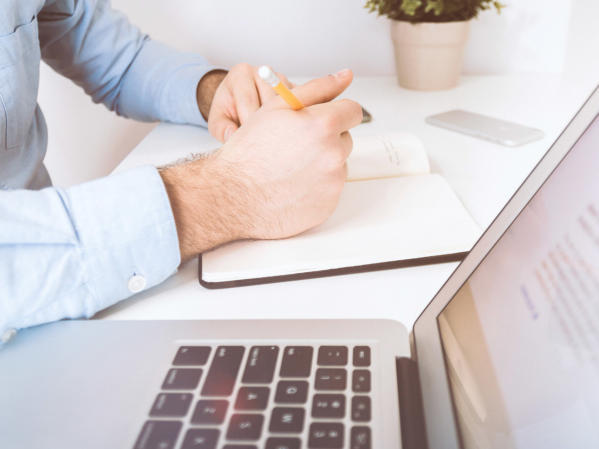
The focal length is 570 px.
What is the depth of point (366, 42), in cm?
96.6
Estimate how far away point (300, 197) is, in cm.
41.8
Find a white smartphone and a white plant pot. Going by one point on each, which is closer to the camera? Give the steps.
White smartphone: pixel (486, 128), depth ≈ 64.9 cm
White plant pot: pixel (429, 53), depth ≈ 79.7 cm
Compare the depths: 64.9 < 79.7
Answer: white smartphone
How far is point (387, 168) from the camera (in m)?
0.523
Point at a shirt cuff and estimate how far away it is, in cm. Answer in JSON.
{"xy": [125, 232], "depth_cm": 37.0}
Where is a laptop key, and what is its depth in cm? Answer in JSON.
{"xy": [223, 371], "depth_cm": 29.4}
